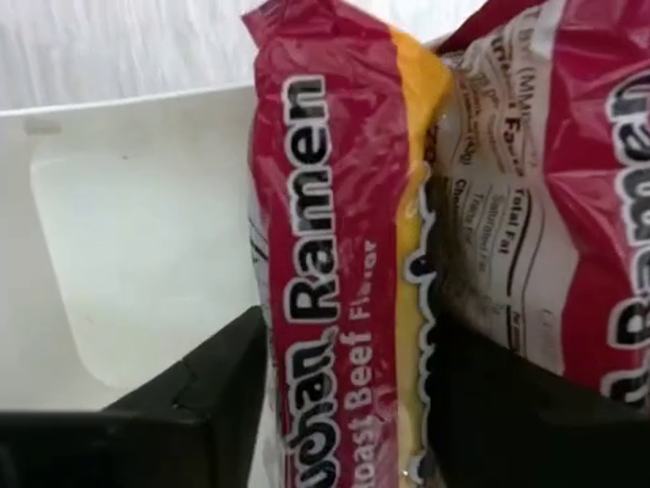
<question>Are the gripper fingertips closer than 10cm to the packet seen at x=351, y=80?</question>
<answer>Yes</answer>
